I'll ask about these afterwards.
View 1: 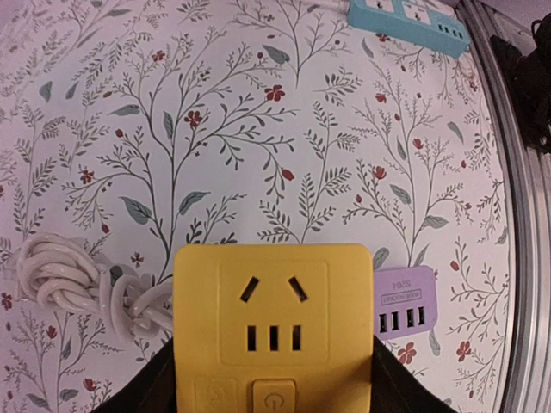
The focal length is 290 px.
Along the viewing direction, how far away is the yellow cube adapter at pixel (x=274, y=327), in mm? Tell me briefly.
78 mm from the camera.
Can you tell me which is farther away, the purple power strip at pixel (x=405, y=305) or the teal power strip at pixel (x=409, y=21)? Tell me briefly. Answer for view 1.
Farther: the teal power strip
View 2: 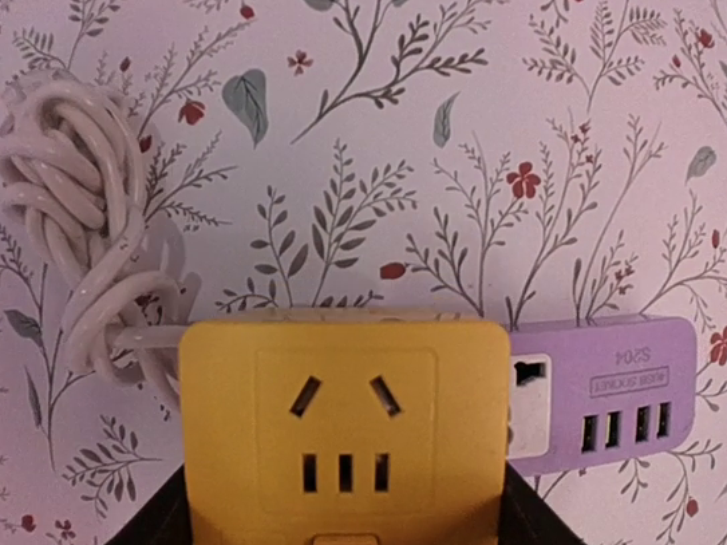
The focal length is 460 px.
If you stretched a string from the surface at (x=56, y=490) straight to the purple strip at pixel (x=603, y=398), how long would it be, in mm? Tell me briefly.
My estimate is 234 mm.
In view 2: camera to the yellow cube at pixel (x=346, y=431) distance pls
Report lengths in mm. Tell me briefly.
Estimated at 74 mm.
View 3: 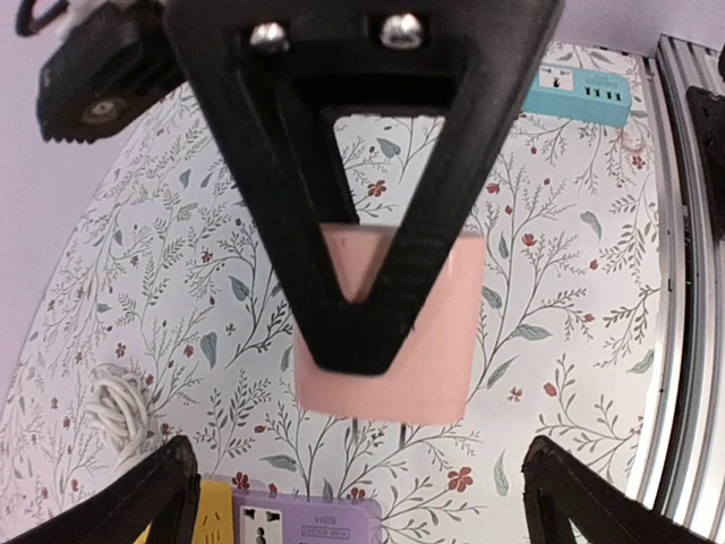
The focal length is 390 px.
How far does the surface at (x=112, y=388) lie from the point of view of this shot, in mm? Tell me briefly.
That's 284 mm.
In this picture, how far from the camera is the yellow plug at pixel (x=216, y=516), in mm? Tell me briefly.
207 mm or so.
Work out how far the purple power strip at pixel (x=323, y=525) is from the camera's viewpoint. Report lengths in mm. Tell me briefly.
212 mm or so.
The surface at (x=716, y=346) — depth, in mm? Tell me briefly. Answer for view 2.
Looks like 163 mm.
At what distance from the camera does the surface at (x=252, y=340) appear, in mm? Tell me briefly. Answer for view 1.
Depth: 76 mm.
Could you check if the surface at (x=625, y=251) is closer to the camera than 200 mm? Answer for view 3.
no
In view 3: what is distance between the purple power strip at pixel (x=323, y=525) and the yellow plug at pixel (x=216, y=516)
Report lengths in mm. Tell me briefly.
approx 71 mm
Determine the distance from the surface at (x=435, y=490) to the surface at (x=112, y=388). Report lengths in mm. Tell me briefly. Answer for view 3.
Roughly 280 mm.
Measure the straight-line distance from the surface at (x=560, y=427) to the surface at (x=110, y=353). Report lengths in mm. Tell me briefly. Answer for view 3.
About 431 mm apart.
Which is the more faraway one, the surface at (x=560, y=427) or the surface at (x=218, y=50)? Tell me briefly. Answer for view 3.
I'd go with the surface at (x=560, y=427).
